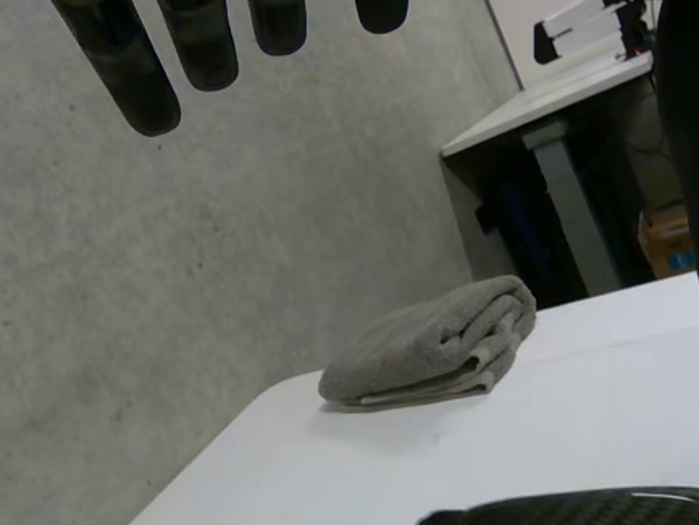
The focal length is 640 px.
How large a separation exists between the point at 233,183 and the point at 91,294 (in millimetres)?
334

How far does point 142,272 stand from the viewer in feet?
2.81

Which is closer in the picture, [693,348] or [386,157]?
[693,348]

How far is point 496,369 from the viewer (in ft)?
2.02

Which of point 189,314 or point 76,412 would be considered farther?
point 189,314

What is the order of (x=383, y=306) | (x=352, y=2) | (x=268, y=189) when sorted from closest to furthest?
(x=268, y=189)
(x=383, y=306)
(x=352, y=2)

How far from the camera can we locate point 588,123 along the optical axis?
1722 mm

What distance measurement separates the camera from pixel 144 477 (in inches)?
30.43

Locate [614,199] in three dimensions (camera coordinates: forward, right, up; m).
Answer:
(1.783, 0.767, 0.183)

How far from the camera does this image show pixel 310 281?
114.2 centimetres

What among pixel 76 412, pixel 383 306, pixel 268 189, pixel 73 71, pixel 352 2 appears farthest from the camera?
pixel 352 2

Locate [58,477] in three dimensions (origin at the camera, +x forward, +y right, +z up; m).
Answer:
(0.692, -0.308, -0.229)

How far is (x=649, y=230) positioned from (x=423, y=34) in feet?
2.93

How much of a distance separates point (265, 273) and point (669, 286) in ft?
2.05

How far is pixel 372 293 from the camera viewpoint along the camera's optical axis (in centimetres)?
129.1

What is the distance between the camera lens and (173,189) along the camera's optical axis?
3.089 ft

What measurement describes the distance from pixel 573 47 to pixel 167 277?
149.5cm

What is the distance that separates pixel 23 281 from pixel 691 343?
0.68 meters

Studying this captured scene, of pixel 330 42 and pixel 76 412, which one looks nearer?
pixel 76 412

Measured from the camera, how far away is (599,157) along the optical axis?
5.796ft

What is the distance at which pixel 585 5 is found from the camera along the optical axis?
178.5 cm

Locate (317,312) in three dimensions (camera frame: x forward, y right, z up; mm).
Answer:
(1131, -56, -89)

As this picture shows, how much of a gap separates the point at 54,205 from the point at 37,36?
0.742 ft
